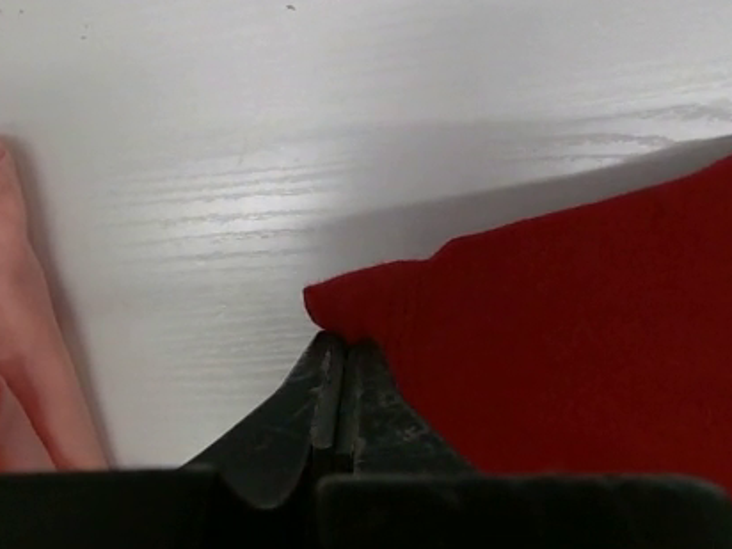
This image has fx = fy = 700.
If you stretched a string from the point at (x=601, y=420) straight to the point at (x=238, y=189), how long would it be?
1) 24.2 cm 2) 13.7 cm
2) 13.7 cm
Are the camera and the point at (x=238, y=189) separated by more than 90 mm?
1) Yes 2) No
1) Yes
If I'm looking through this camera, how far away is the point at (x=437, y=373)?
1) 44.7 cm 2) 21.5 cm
2) 21.5 cm
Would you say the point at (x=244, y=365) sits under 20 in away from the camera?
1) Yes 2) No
1) Yes
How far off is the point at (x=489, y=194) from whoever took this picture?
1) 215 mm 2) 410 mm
1) 215 mm
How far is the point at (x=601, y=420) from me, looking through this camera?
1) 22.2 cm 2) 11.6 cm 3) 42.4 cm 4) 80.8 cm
1) 22.2 cm
